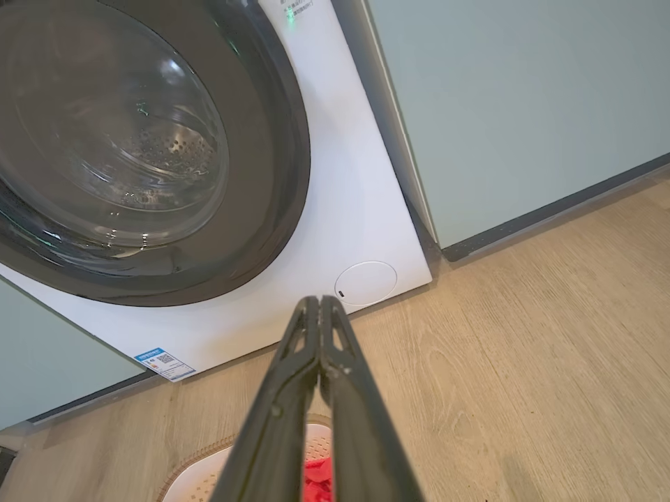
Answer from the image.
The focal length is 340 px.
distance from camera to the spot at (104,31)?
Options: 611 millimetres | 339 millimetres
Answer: 339 millimetres
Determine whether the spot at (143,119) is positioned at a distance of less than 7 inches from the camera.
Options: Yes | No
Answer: No
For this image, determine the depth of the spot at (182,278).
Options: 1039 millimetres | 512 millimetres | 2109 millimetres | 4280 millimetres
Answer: 512 millimetres
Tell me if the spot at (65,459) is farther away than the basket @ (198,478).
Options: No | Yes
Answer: Yes
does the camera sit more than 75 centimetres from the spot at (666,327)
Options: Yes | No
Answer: No
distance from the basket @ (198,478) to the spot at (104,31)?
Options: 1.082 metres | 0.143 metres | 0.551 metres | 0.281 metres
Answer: 0.551 metres
